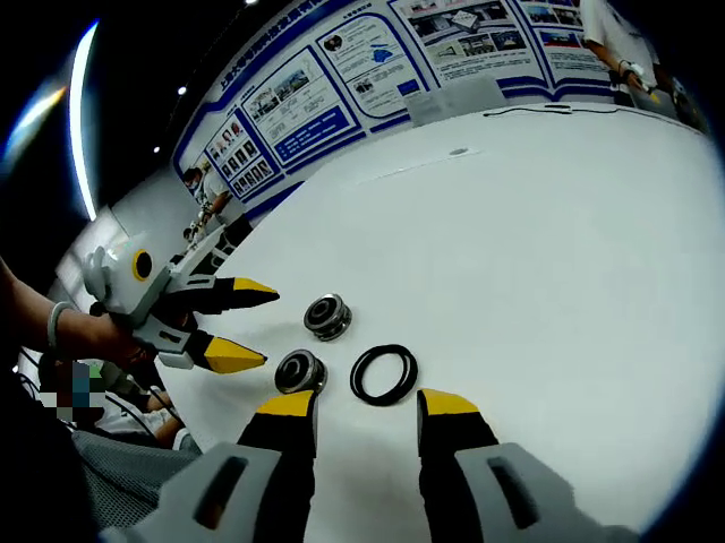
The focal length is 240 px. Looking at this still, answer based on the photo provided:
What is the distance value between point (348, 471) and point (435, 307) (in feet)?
0.445

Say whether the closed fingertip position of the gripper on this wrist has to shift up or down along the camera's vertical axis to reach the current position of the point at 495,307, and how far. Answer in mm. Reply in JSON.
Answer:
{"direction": "up", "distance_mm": 42}

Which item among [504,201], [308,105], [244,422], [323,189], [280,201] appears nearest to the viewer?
[244,422]

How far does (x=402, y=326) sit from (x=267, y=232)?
0.576 meters

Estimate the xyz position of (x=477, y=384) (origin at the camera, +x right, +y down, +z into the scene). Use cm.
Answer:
(6.6, 6.2, 12.3)

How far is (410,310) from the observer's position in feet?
0.631

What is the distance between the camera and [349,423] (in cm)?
14.1

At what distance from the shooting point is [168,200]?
305.4 cm

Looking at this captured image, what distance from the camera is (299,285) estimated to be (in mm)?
311

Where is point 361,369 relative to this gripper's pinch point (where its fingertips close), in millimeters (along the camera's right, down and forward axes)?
(-8, 4, 42)

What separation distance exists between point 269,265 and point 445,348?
1.224 ft

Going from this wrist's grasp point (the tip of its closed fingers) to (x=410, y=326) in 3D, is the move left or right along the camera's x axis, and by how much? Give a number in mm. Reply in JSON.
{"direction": "right", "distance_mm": 29}

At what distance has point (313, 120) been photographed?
2014 millimetres

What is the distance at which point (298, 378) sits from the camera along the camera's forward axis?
0.541 feet

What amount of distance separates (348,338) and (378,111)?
2.254 metres

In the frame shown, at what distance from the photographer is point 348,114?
6.198ft

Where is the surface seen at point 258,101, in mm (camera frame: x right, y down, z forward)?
(-1202, -1993, 1923)

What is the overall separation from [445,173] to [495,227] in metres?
0.202

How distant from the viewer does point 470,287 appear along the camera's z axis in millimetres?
178

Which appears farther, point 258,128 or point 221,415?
point 258,128

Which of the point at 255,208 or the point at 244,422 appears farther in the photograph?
the point at 255,208

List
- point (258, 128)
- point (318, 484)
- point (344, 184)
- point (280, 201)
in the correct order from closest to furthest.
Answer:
point (318, 484) → point (344, 184) → point (258, 128) → point (280, 201)

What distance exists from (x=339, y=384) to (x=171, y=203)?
15.738ft

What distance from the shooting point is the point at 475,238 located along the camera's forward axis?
0.715ft

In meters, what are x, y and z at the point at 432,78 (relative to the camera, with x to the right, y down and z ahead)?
(0.537, -1.665, 1.409)

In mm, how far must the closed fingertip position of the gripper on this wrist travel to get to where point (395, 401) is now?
26

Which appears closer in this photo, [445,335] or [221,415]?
[445,335]
